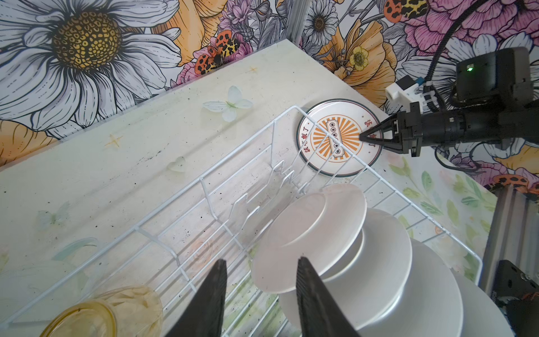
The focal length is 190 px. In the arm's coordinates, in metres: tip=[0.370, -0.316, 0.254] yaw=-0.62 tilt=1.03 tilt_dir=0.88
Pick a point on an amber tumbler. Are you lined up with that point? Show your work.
Amber tumbler: at (102, 312)
Where the gripper would land if it went straight down: (241, 283)
Offset right in the image ≈ -0.131 m
Offset up in the image ≈ -0.022 m
Image right, in the arm's axes = (cos(yaw), sin(yaw)) = (cos(-0.62), sin(-0.62)) = (0.814, -0.581)
Image up, in the arm's axes = (-sin(yaw), cos(yaw)) = (0.581, 0.814)
Move = offset right × image right + offset up × image up = -0.131 × (0.814, -0.581) + (-0.022) × (0.581, 0.814) = (-0.119, 0.058) m
Goal = tip + move = (0.370, -0.316) + (-0.119, 0.058) = (0.251, -0.258) m
Distance to move = √((-0.119)² + 0.058²) = 0.132 m
Lined up (within 0.02 m)? 0.132 ≥ 0.02, so no
